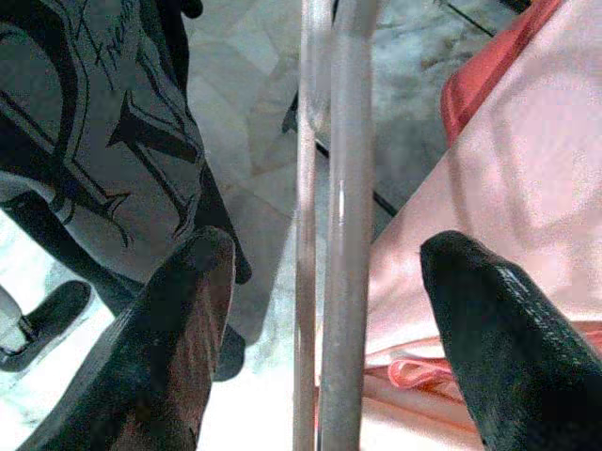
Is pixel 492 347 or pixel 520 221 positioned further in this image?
pixel 520 221

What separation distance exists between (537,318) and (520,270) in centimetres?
1.5

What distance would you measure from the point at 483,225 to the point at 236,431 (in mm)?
670

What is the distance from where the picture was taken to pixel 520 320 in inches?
2.52

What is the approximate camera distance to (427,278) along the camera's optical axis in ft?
0.334

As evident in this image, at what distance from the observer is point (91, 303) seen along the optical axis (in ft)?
2.428

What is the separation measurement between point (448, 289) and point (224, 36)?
103.4 centimetres

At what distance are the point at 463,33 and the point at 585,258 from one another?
1.084 metres

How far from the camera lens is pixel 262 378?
0.724 meters

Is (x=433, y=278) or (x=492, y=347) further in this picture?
(x=433, y=278)

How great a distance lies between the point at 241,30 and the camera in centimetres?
97.9

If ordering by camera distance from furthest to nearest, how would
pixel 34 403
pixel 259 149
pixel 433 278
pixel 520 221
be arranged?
pixel 259 149 > pixel 34 403 > pixel 520 221 > pixel 433 278

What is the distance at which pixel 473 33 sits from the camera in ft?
3.385

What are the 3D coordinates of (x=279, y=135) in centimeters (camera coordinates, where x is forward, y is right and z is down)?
(90.5, -4.8, -20.5)

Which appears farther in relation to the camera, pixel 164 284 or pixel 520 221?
pixel 520 221

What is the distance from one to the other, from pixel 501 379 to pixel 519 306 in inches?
0.50

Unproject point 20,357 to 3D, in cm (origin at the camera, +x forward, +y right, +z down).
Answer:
(70.0, -51.2, 24.8)

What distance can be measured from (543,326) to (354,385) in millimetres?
33

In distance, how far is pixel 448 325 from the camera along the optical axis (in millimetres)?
85

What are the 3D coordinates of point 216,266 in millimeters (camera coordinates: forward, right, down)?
(82, -18, 9)

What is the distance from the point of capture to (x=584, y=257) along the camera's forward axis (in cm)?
14.2

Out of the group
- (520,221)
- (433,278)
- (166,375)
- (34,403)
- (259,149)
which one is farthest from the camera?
(259,149)

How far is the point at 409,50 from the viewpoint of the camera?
998mm
